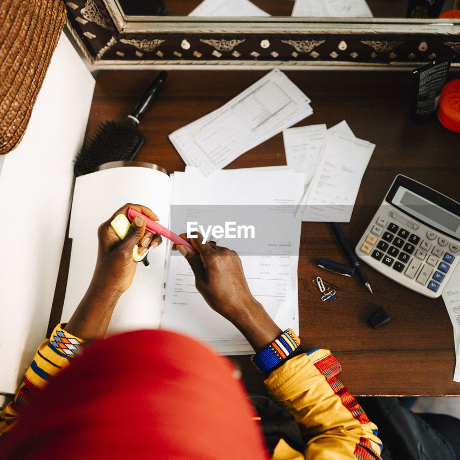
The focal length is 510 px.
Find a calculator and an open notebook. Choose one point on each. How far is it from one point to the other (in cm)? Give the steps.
Calculator: pixel (417, 236), depth ≈ 84.4 cm
Open notebook: pixel (169, 268), depth ≈ 86.7 cm
Offset across the image ≈ 41.7 cm
Depth offset = 86.7 - 84.4 = 2.3 cm
Distance = √(offset across the image² + depth offset²) = √(41.7² + 2.3²) = 41.8 cm
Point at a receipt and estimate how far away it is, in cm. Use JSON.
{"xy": [241, 123], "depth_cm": 95.0}
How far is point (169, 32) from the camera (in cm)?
90.8
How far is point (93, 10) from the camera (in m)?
0.872
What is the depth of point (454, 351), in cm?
80.3
